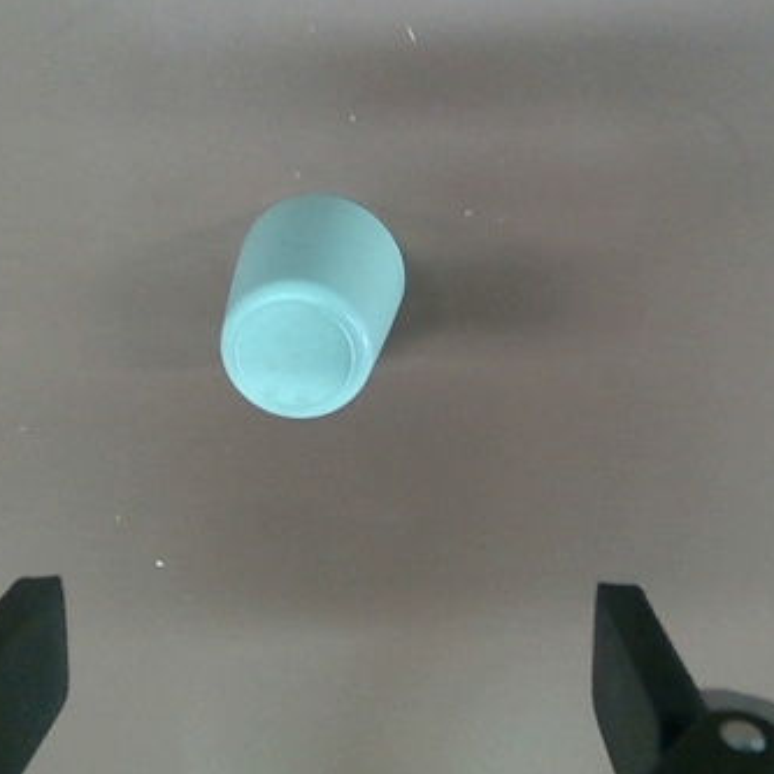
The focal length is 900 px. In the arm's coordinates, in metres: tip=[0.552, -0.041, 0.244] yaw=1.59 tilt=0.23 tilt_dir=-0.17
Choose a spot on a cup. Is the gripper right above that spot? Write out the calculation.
Cup: pixel (312, 305)
Going straight down, the gripper lands at: (391, 226)
Gap right in the picture ≈ -0.025 m
Gap up in the picture ≈ -0.006 m
Picture right, in the arm's axes = (cos(yaw), sin(yaw)) = (cos(1.59), sin(1.59)) = (-0.019, 1.000)
Picture up, in the arm's axes = (-sin(yaw), cos(yaw)) = (-1.000, -0.019)
Move = gap right × picture right + gap up × picture up = -0.025 × (-0.019, 1.000) + (-0.006) × (-1.000, -0.019) = (0.006, -0.025) m
New position = tip + move = (0.552, -0.041) + (0.006, -0.025) = (0.558, -0.066) m
Length of the move = √(0.006² + (-0.025)²) = 0.026 m
Lined up (within 0.02 m)? 0.026 ≥ 0.02, so no
